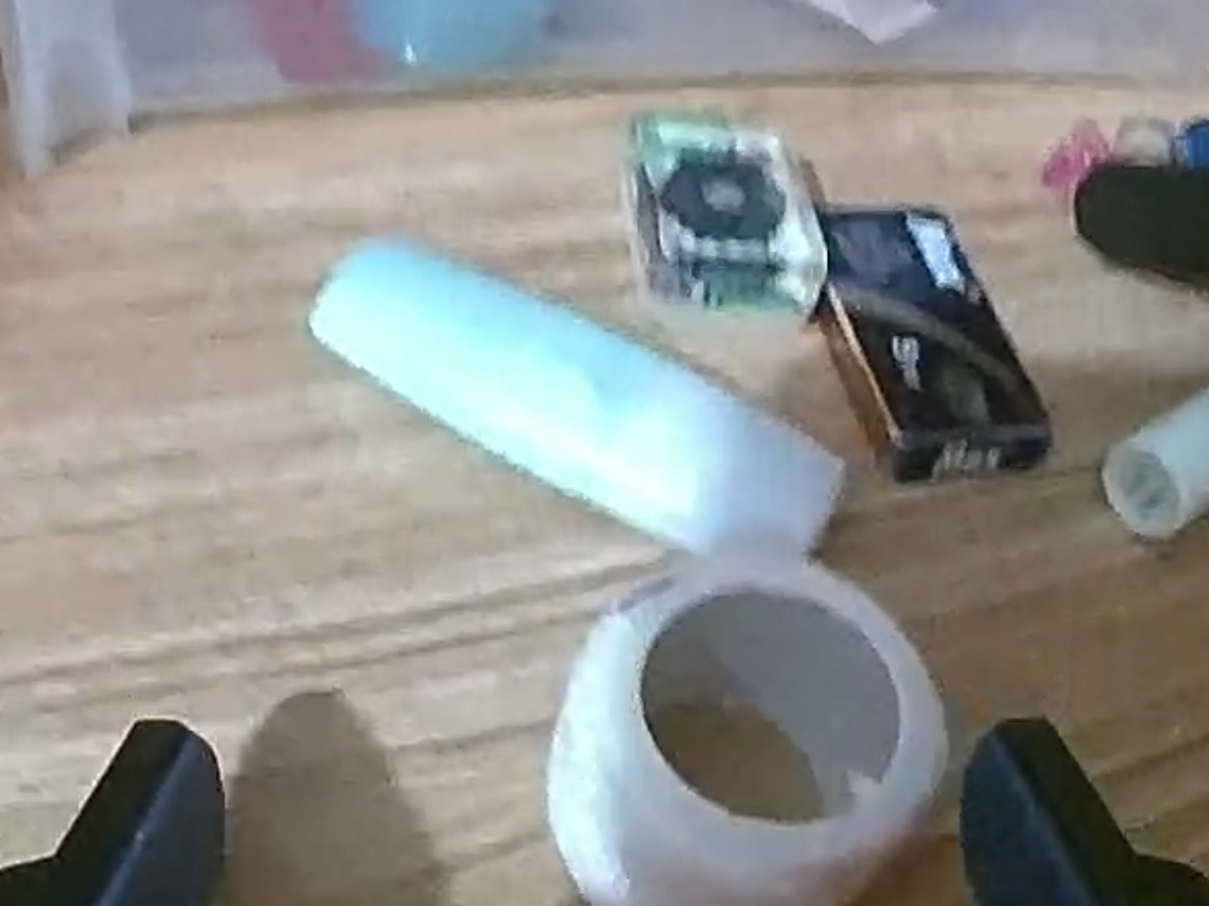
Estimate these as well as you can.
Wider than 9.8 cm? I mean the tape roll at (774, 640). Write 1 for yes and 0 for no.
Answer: 0
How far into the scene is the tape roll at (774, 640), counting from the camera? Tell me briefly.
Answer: Relative to the camera, the tape roll at (774, 640) sits at a depth of 13.4 cm.
